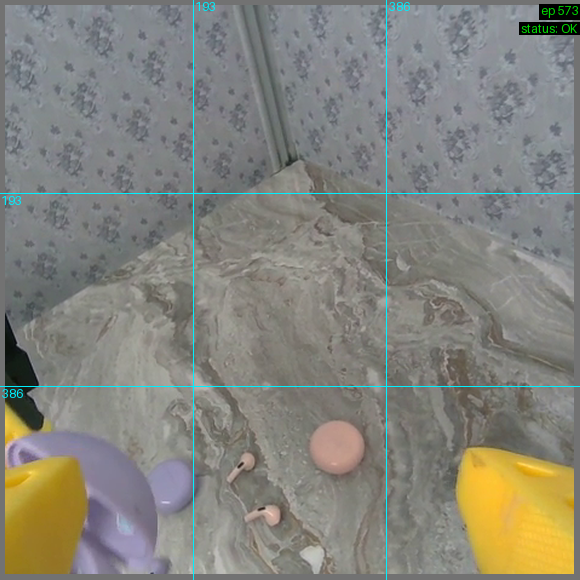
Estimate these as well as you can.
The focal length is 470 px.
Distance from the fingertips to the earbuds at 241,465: 37.2 cm.
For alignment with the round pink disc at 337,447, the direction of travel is right.
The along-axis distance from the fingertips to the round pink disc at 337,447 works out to 25.4 cm.
